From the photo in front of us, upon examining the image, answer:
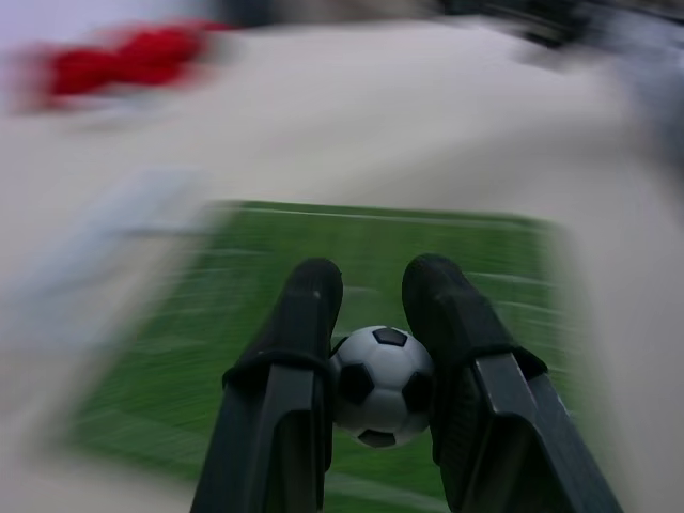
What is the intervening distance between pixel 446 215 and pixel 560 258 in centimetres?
7.7

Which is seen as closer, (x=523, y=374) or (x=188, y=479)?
(x=523, y=374)

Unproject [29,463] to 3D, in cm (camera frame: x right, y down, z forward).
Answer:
(-13.6, 8.9, 18.1)

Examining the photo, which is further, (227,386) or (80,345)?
(80,345)

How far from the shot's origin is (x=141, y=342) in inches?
8.94

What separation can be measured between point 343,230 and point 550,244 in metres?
0.129

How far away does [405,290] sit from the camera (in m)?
0.101

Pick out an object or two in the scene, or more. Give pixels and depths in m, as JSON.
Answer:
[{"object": "soccer ball", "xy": [383, 386], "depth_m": 0.074}]

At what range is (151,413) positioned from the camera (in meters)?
0.192

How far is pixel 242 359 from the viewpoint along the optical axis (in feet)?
0.215

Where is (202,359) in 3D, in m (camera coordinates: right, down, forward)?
(-0.071, 0.052, 0.213)

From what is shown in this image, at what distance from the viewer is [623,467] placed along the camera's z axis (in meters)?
0.152

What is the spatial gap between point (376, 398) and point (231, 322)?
0.172 m

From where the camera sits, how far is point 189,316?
23.9cm

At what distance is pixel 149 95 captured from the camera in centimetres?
56.3

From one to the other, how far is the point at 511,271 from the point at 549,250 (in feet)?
0.104

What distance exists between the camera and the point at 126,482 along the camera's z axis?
6.66 inches

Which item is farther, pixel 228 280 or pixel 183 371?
pixel 228 280
